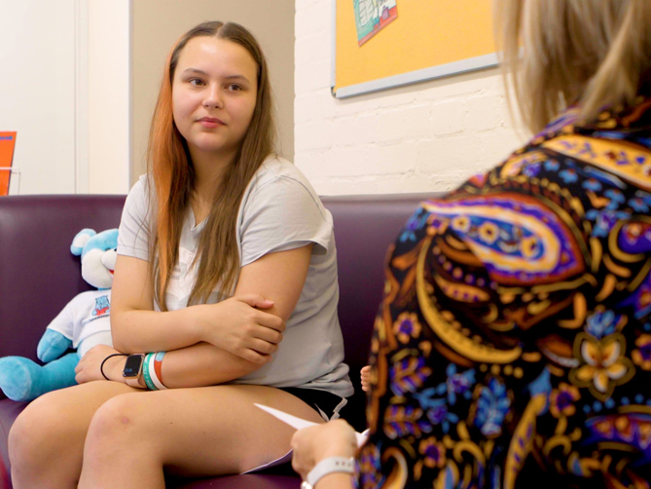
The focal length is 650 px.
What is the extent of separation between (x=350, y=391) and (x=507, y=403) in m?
0.91

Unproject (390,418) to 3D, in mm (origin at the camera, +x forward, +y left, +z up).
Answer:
(400, -40, -106)

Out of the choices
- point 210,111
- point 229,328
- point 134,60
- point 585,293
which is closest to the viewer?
point 585,293

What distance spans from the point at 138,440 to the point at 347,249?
0.66m

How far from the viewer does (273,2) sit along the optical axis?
381cm

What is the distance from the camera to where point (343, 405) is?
48.3 inches

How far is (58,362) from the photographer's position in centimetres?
153

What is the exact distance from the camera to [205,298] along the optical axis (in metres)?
1.23

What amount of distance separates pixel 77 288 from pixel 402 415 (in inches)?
57.4

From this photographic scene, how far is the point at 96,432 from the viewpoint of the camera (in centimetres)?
99

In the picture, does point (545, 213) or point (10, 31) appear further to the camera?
point (10, 31)

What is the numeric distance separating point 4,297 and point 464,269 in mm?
1460

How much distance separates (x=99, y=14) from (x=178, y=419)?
10.7 feet

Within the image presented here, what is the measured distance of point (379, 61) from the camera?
190 centimetres

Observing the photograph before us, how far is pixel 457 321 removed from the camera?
38 centimetres

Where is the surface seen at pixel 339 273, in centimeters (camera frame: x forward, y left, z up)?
(150, -3, -7)

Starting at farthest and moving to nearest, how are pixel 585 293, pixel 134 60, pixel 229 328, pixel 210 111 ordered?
pixel 134 60 → pixel 210 111 → pixel 229 328 → pixel 585 293

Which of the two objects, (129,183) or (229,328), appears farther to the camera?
(129,183)

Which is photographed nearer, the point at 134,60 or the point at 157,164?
the point at 157,164

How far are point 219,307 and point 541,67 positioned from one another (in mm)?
775

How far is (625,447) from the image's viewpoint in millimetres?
388

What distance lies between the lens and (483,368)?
38cm

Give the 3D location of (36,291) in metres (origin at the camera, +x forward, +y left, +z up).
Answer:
(1.62, 0.72, -0.12)
